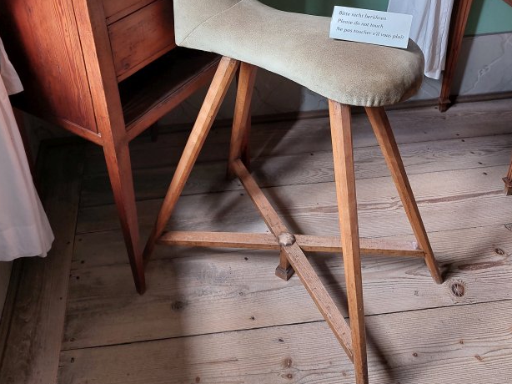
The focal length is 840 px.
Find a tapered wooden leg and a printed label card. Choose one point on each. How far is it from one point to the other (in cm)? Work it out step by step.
Tapered wooden leg: pixel (351, 245), depth ~ 163.8 cm
Printed label card: pixel (370, 26), depth ~ 158.4 cm
Difference across the image ~ 42.4 cm
Depth difference = 163.8 - 158.4 = 5.4 cm
Total distance = sqrt(difference across the image**2 + depth difference**2) = sqrt(42.4**2 + 5.4**2) = 42.7 cm
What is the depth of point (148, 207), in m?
2.215
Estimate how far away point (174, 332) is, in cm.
186.9
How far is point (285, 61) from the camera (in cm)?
155.6
